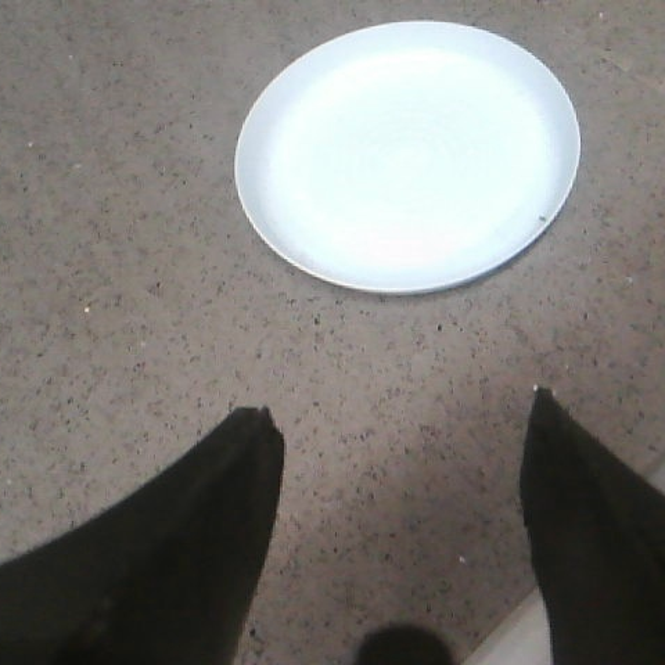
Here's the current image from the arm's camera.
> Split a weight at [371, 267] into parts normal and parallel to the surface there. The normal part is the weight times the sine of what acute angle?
70°.
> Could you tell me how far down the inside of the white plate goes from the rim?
15 mm.
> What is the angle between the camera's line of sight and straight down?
28°.
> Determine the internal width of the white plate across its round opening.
172 mm.
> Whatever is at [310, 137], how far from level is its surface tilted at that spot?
7°.
